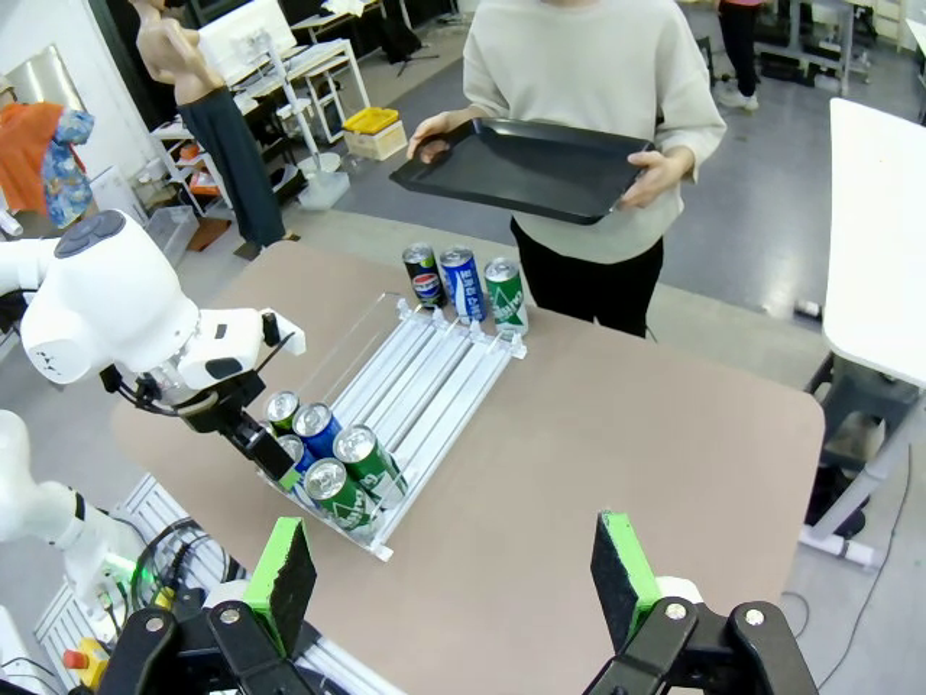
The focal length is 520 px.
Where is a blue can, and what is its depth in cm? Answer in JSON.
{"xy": [316, 423], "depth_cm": 61.5}
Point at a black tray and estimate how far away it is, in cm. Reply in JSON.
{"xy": [557, 173], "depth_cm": 75.5}
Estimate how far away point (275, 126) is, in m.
3.039
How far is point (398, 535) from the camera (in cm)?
65.3
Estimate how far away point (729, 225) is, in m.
2.228
